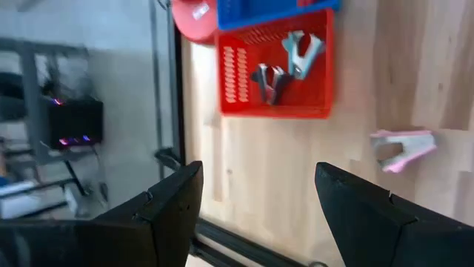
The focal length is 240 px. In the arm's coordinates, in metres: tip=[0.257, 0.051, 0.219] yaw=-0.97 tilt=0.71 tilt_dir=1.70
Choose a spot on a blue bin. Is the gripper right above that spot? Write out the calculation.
Blue bin: at (241, 13)
Where the gripper would land: (361, 143)
Offset right in the picture ~ -0.148 m
Offset up in the picture ~ 0.180 m
Picture right, in the arm's axes = (cos(yaw), sin(yaw)) = (cos(-0.97), sin(-0.97)) = (0.565, -0.825)
Picture up, in the arm's axes = (-sin(yaw), cos(yaw)) = (0.825, 0.565)
Move = offset right * picture right + offset up * picture up = -0.148 * (0.565, -0.825) + 0.180 * (0.825, 0.565) = (0.065, 0.224) m
New position = tip + move = (0.257, 0.051) + (0.065, 0.224) = (0.322, 0.275) m
Length of the move = sqrt(0.065**2 + 0.224**2) = 0.233 m
Lined up (within 0.02 m)? 0.233 >= 0.02, so no
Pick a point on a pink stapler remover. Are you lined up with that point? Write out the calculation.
Pink stapler remover: at (417, 140)
Where the gripper would land: (361, 143)
Offset right in the picture ~ 0.056 m
Offset up in the picture ~ 0.007 m
Picture right, in the arm's axes = (cos(yaw), sin(yaw)) = (cos(-0.97), sin(-0.97)) = (0.565, -0.825)
Picture up, in the arm's axes = (-sin(yaw), cos(yaw)) = (0.825, 0.565)
Move = offset right * picture right + offset up * picture up = 0.056 * (0.565, -0.825) + 0.007 * (0.825, 0.565) = (0.037, -0.042) m
New position = tip + move = (0.257, 0.051) + (0.037, -0.042) = (0.294, 0.009) m
Length of the move = sqrt(0.037**2 + (-0.042)**2) = 0.056 m
Lined up (within 0.02 m)? 0.056 >= 0.02, so no
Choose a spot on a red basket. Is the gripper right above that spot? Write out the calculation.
Red basket: at (249, 45)
Where the gripper would land: (361, 143)
Offset right in the picture ~ -0.148 m
Offset up in the picture ~ 0.140 m
Picture right, in the arm's axes = (cos(yaw), sin(yaw)) = (cos(-0.97), sin(-0.97)) = (0.565, -0.825)
Picture up, in the arm's axes = (-sin(yaw), cos(yaw)) = (0.825, 0.565)
Move = offset right * picture right + offset up * picture up = -0.148 * (0.565, -0.825) + 0.140 * (0.825, 0.565) = (0.032, 0.201) m
New position = tip + move = (0.257, 0.051) + (0.032, 0.201) = (0.289, 0.252) m
Length of the move = sqrt(0.032**2 + 0.201**2) = 0.204 m
Lined up (within 0.02 m)? 0.204 >= 0.02, so no
